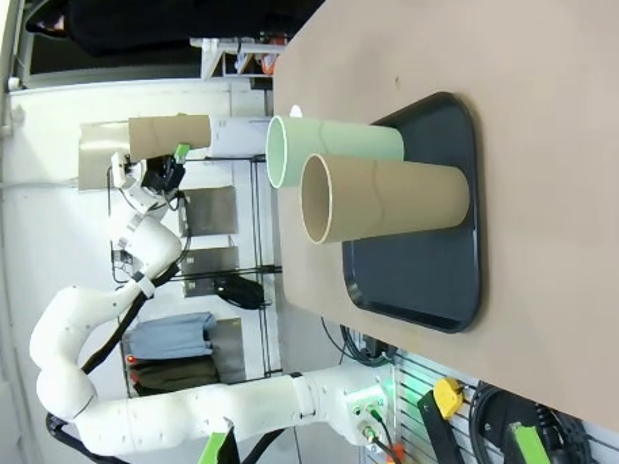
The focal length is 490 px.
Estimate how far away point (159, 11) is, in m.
1.84
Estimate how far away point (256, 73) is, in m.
3.23
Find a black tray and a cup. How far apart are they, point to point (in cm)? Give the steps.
Black tray: pixel (419, 277), depth ≈ 60.3 cm
Cup: pixel (295, 138), depth ≈ 52.2 cm
Gap in the image plane ≈ 21.0 cm
Depth gap = 60.3 − 52.2 = 8.1 cm
Distance = √(gap in the image plane² + depth gap²) = √(21.0² + 8.1²) = 22.5 cm
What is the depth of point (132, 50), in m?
2.15
